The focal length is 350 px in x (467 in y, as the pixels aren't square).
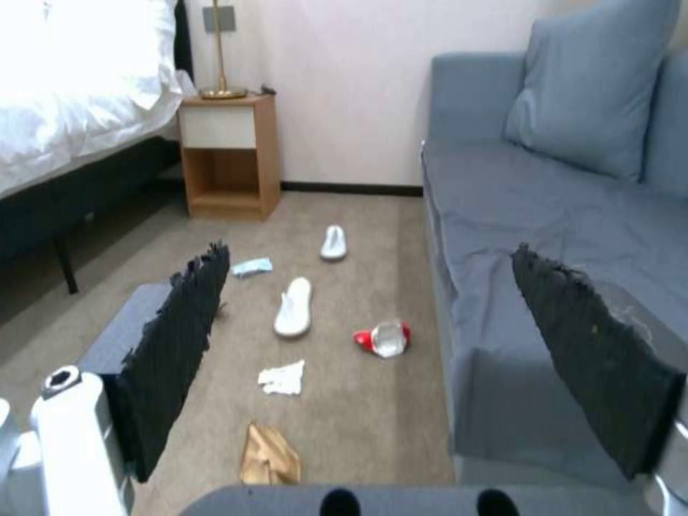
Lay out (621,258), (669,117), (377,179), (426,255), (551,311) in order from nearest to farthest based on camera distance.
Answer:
(551,311), (621,258), (669,117), (426,255), (377,179)

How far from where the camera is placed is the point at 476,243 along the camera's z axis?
746 millimetres

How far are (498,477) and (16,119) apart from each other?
4.464 ft

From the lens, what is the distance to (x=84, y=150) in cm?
116.3

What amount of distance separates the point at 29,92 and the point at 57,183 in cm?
22.0

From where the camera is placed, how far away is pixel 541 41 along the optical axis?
1.418 m

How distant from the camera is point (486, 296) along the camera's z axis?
0.587 m

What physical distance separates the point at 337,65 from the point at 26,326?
1.532 m

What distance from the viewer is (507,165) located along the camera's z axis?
123.2 centimetres

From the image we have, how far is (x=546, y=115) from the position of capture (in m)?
1.312

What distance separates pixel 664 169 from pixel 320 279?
1101 millimetres

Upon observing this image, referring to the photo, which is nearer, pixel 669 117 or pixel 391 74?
pixel 669 117

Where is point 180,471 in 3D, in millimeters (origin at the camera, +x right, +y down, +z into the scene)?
(-350, 336, 726)

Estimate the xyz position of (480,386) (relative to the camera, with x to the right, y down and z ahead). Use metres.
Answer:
(0.201, 0.143, 0.518)

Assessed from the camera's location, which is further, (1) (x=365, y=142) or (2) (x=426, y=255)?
(1) (x=365, y=142)

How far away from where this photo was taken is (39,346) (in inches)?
40.12

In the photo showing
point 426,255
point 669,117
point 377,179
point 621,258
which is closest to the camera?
point 621,258

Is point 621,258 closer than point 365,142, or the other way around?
point 621,258

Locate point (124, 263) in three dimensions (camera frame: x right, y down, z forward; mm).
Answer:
(-906, 13, 1402)

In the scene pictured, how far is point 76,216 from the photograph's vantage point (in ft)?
3.905

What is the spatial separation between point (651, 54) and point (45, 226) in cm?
190.0

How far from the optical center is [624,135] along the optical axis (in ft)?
3.542

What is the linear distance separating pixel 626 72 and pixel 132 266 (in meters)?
1.810
